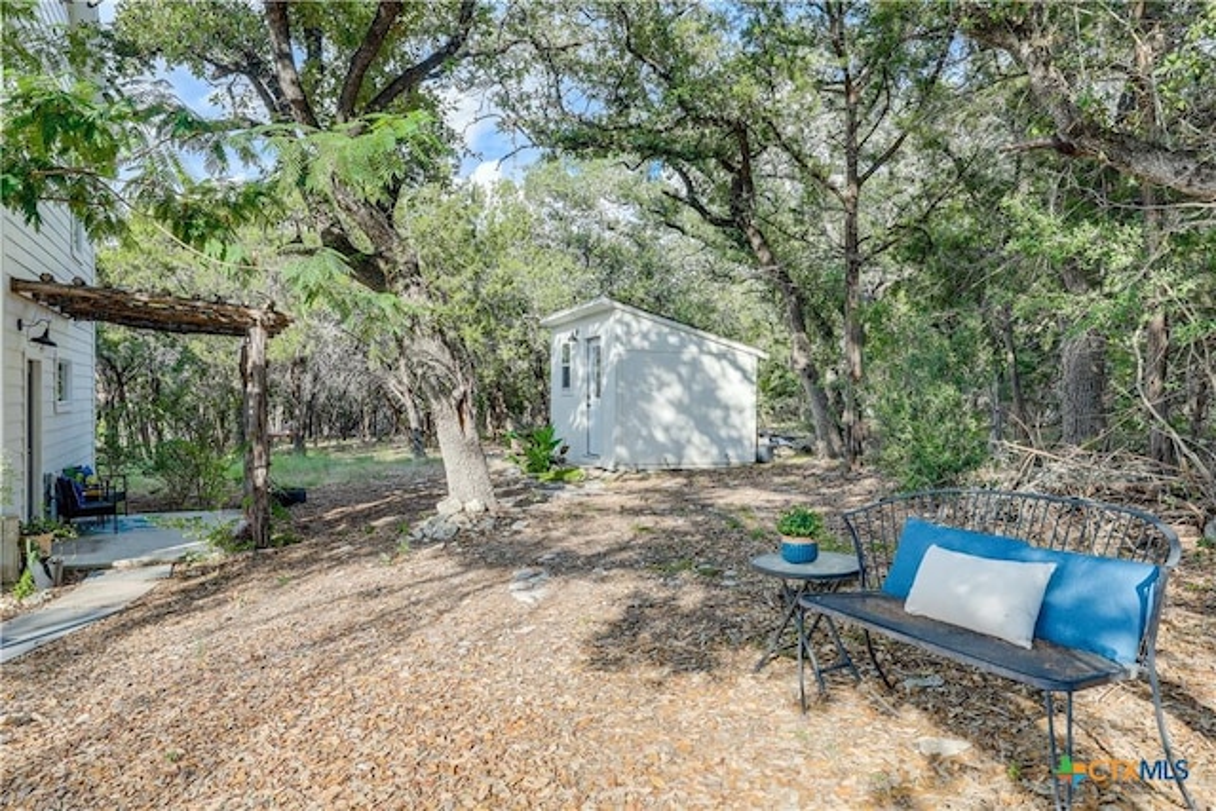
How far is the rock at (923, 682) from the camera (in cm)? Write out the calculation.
Edges: (902, 682), (944, 680)
True size: about 20.5 cm
Apparent size = sqrt((944 - 902)^2 + (682 - 680)^2) = 42 px
Focal length: about 740 px
Depth = focal length * true size / apparent size = 740 * 20.5 / 42 = 361.2 cm
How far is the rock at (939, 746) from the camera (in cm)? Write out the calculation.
Edges: (915, 744), (970, 746)
True size: about 22.0 cm
Apparent size = sqrt((970 - 915)^2 + (746 - 744)^2) = 55 px
Depth = focal length * true size / apparent size = 740 * 22.0 / 55 = 296.0 cm
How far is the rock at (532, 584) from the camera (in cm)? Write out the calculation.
Edges: (508, 584), (549, 584)
True size: about 31.1 cm
Apparent size = 549 - 508 = 41 px
Depth = focal length * true size / apparent size = 740 * 31.1 / 41 = 561.3 cm
